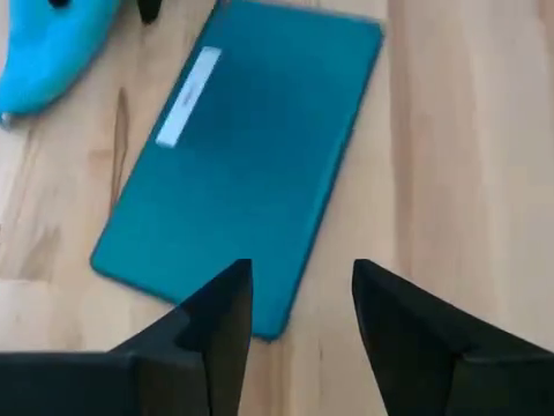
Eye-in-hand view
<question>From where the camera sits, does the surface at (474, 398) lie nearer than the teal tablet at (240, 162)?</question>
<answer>yes</answer>
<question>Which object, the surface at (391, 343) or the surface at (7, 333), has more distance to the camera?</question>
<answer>surface at (7, 333)</answer>
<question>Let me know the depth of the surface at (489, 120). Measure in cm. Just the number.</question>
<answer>20.2</answer>
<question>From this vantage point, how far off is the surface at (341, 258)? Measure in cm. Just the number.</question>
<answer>18.8</answer>
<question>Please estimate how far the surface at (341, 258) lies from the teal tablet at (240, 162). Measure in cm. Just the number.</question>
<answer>7.5</answer>
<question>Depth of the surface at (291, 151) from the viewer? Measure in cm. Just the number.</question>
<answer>20.5</answer>
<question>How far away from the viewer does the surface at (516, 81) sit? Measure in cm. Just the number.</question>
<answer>20.7</answer>
